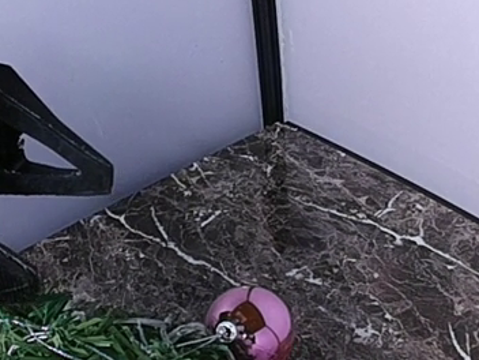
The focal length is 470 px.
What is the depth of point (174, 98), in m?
0.738
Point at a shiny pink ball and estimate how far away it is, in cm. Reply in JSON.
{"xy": [251, 318], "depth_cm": 22.0}
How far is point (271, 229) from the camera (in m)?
0.594
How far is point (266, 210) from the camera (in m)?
0.628
